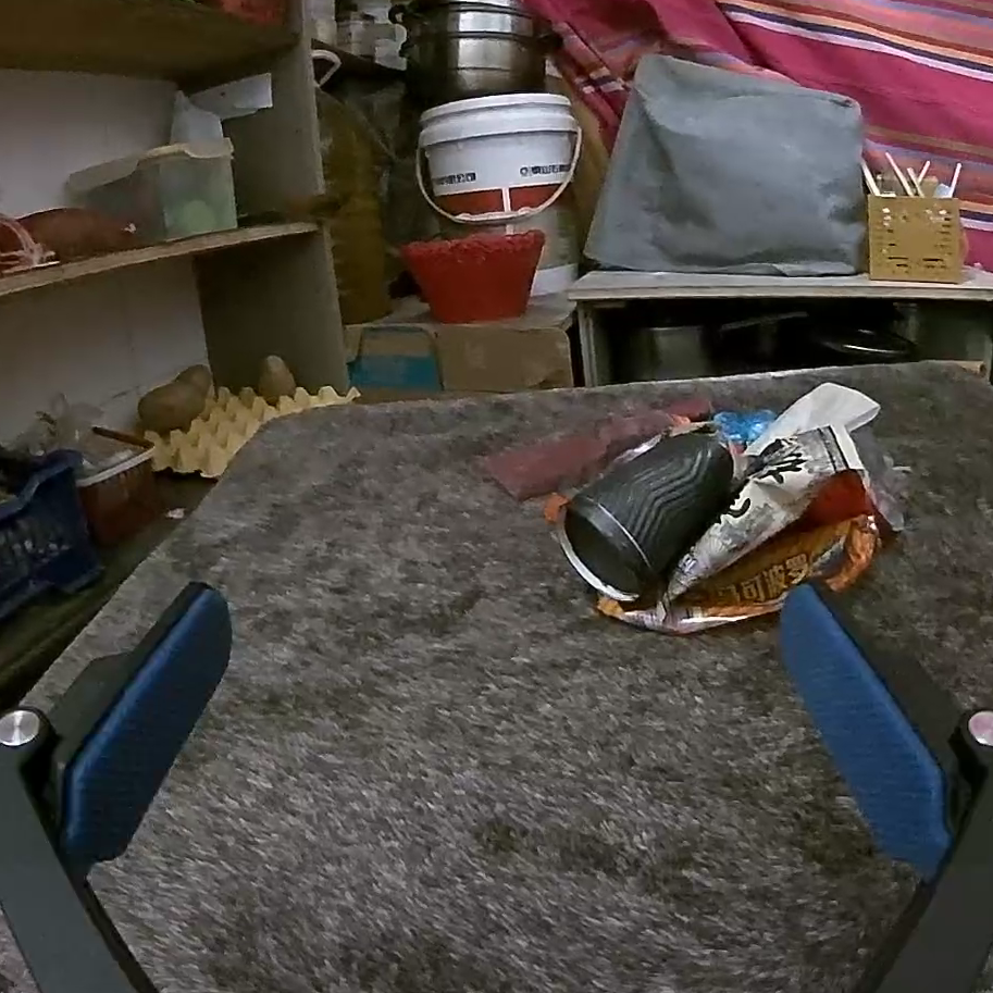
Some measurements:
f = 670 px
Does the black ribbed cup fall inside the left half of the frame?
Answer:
no
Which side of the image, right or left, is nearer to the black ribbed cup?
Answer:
right
